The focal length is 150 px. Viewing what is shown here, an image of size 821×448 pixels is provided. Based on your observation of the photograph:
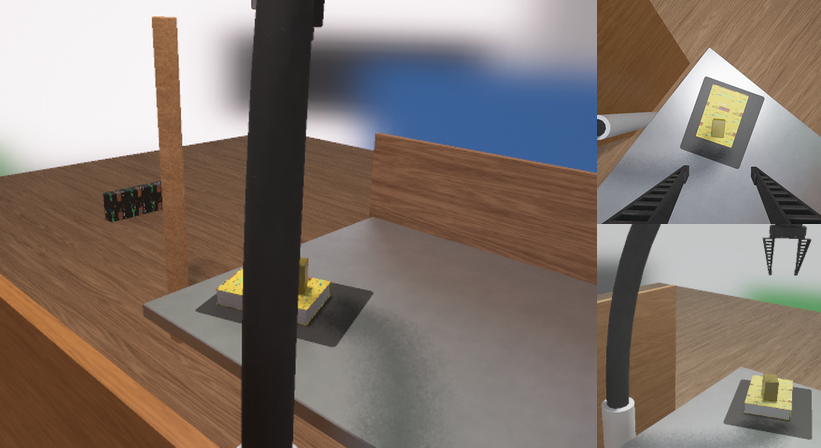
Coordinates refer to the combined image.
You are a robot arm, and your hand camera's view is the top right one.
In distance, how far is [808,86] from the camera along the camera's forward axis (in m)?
1.34

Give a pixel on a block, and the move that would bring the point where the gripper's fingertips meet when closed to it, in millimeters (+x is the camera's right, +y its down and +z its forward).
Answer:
(718, 128), offset (19, -10, 293)

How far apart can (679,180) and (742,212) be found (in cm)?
54.2

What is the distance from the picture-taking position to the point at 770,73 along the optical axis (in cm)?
135.9

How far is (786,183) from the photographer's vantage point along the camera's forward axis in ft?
1.70

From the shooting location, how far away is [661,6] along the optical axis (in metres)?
1.42

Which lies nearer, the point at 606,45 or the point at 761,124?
the point at 761,124

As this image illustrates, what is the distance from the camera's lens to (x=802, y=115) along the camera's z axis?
4.423 ft

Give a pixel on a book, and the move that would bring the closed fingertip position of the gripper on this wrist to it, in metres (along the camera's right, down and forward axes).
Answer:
(722, 109), offset (0.037, -0.068, 0.351)

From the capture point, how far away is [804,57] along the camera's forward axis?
52.46 inches

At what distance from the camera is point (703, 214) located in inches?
21.41

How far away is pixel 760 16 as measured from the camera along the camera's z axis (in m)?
1.35

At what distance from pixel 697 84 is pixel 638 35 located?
1.277ft

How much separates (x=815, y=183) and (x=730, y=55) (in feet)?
3.92

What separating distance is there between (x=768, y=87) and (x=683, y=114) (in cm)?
108.8

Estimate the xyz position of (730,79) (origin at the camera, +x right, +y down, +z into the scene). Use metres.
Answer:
(0.080, -0.118, 0.523)

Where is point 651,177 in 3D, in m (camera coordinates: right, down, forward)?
(-0.212, 0.245, 0.554)
